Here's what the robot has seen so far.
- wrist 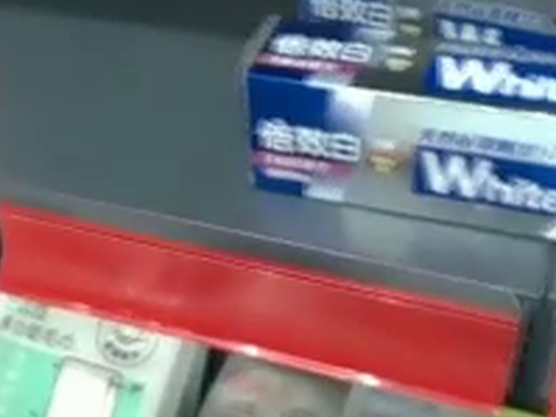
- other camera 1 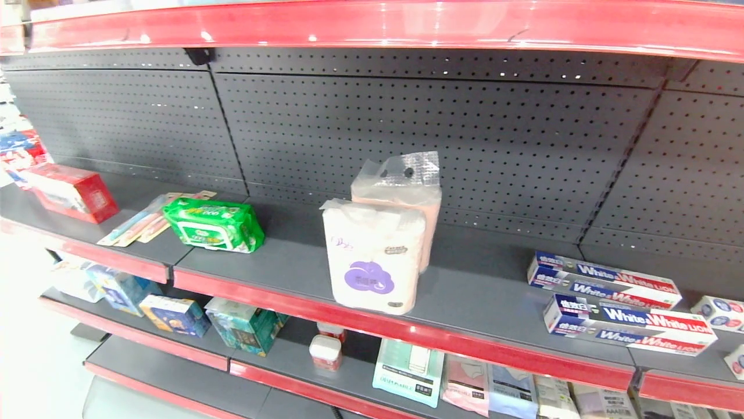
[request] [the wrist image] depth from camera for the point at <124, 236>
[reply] 0.367 metres
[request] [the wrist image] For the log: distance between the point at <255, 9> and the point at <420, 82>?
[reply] 0.191 metres
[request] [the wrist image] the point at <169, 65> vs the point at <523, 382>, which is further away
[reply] The point at <169, 65>
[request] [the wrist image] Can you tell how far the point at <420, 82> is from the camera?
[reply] 0.334 metres
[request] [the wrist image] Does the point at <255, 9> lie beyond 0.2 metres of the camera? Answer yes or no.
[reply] Yes
